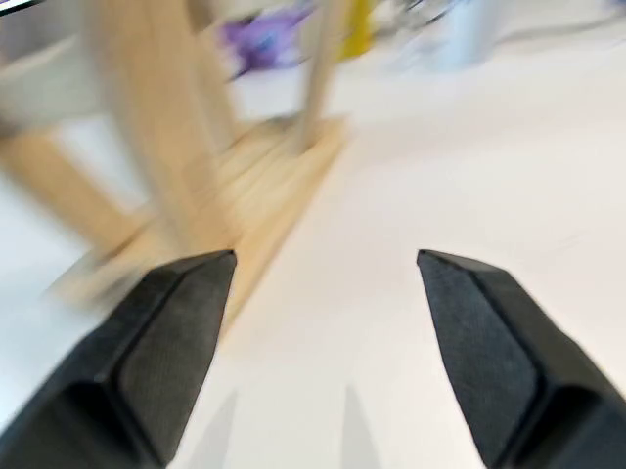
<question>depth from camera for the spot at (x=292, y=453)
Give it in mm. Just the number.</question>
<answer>138</answer>
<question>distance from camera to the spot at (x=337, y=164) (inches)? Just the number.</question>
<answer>11.9</answer>
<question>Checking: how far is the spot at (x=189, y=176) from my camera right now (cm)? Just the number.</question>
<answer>15.7</answer>
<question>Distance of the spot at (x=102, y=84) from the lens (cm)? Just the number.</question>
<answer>11.3</answer>
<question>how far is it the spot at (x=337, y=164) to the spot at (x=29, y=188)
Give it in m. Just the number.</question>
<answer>0.239</answer>
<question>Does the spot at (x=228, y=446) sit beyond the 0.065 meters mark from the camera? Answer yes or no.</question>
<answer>Yes.</answer>
